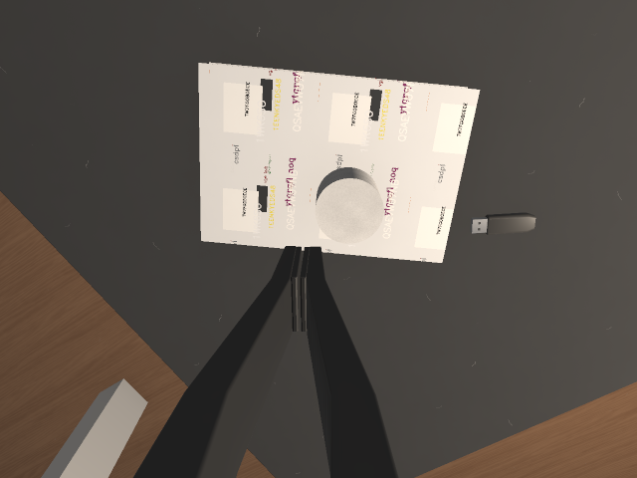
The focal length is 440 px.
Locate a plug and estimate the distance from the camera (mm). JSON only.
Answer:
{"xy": [503, 223], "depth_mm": 348}

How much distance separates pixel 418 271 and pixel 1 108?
352 mm

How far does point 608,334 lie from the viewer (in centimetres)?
39.4

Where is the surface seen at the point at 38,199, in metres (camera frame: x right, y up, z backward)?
(-0.229, 0.032, -0.359)

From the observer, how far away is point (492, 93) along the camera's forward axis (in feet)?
1.046

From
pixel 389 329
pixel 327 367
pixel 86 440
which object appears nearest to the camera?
pixel 327 367

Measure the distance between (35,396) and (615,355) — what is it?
190.6cm

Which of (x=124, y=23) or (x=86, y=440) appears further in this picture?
(x=86, y=440)

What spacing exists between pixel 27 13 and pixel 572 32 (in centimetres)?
37.9

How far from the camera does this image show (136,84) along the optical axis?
322 mm

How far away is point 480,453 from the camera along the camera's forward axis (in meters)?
1.714

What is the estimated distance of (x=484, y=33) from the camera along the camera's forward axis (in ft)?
0.997

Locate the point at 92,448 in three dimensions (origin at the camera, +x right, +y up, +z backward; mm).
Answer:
(-703, -650, -1360)

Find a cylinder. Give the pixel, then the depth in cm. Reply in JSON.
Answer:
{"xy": [348, 205], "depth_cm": 29.1}

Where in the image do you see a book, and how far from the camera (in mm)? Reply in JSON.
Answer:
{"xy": [321, 133], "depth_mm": 304}

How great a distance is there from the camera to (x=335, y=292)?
0.384 metres

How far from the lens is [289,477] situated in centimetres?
47.2

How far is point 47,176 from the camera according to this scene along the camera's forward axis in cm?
35.1

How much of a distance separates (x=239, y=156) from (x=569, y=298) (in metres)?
0.304

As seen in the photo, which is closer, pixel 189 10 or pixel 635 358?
pixel 189 10
